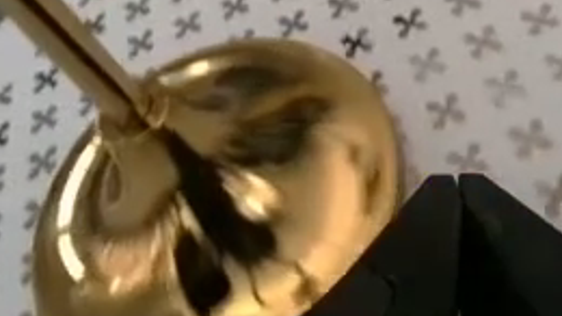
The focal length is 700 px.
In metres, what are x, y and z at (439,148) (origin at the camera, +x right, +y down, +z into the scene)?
(0.028, -0.002, 0.119)

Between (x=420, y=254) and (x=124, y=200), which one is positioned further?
(x=124, y=200)

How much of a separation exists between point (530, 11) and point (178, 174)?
7.1 centimetres

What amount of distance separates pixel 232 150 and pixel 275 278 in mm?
23

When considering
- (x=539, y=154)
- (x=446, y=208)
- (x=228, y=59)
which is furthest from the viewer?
(x=228, y=59)

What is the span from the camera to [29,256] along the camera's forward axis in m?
0.14

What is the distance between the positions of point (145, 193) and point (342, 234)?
0.03 m

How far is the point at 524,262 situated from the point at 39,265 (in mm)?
88

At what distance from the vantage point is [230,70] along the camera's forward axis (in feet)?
0.45

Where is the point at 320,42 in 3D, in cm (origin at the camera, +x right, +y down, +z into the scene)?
(0.8, -2.3, 14.1)

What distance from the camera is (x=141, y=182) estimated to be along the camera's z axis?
0.12 m

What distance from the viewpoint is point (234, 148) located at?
122 millimetres

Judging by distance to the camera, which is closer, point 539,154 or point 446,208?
point 446,208

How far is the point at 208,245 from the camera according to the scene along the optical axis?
116 millimetres

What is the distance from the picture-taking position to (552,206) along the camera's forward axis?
0.351 feet

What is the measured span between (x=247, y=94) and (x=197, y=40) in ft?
0.10

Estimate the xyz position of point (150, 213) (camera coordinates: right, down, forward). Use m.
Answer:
(-0.021, 0.009, 0.120)

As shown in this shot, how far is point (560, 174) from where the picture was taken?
0.356ft

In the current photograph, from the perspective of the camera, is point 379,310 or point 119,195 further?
point 119,195

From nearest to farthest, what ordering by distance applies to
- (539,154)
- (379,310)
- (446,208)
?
(379,310) < (446,208) < (539,154)

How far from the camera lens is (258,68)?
0.13 meters

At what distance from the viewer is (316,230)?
113 mm
